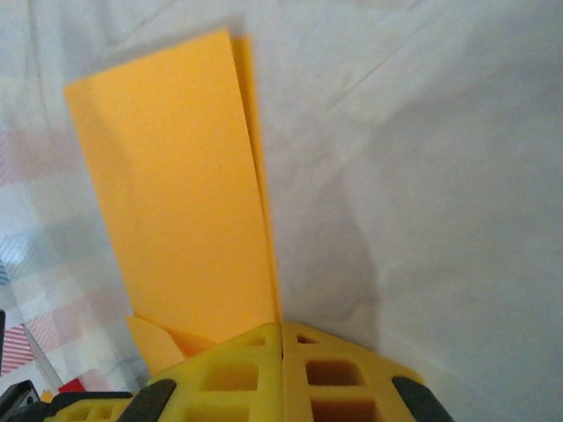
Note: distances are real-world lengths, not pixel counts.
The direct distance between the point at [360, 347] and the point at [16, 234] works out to 0.419 meters.
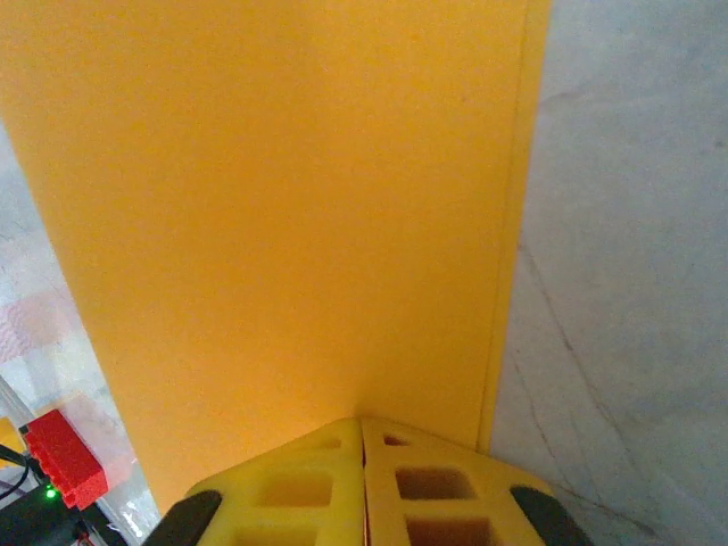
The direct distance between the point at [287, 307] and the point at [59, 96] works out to 0.094 meters.
